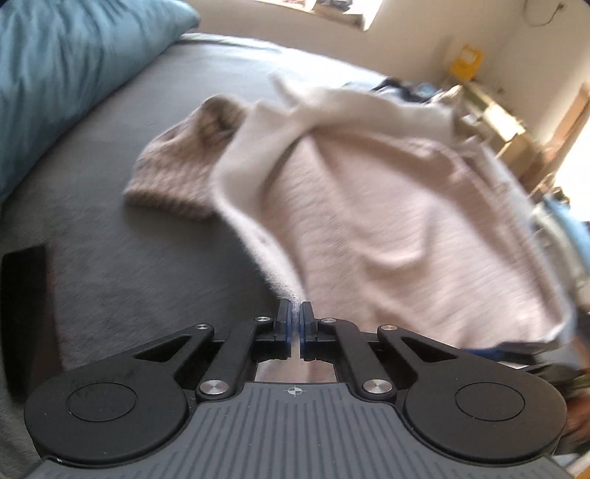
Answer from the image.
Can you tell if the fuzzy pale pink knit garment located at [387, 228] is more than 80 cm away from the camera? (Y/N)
N
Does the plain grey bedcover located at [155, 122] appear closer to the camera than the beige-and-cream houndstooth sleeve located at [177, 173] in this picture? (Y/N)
N
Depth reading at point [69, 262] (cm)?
20.6
